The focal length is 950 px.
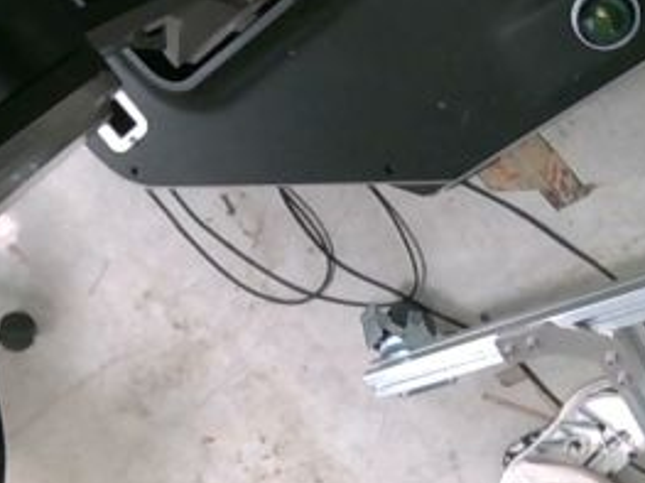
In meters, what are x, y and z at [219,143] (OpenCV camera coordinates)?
(-0.102, -0.095, 0.944)

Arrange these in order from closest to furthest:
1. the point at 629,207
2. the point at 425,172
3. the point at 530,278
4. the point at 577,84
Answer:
the point at 577,84, the point at 425,172, the point at 629,207, the point at 530,278

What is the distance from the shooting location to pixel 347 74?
87.7cm

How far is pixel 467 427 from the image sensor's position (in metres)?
1.50

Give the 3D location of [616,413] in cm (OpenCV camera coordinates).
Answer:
(39.7, 23.2, 127.3)

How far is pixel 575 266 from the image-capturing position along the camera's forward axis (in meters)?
1.27

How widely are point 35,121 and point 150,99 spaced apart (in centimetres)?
55.3

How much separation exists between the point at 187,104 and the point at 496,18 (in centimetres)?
30.1

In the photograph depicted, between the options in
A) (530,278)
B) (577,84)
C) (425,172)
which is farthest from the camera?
(530,278)

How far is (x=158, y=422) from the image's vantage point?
1807mm

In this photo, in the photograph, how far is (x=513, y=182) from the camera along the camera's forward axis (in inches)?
48.96

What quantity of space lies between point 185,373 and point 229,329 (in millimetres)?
162

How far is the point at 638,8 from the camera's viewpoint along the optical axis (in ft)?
2.59

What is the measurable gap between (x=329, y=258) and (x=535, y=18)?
0.67m

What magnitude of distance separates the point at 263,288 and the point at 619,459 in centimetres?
59.6

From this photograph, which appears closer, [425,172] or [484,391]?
[425,172]

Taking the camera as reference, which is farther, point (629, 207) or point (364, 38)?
point (629, 207)

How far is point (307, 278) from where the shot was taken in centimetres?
147.5

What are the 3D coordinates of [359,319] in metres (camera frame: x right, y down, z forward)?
(0.056, 0.124, 1.475)

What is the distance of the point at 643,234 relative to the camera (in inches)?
47.43

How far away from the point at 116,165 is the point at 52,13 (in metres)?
0.57

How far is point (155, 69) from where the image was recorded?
0.91 meters

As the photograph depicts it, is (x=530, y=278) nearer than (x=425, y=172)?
No
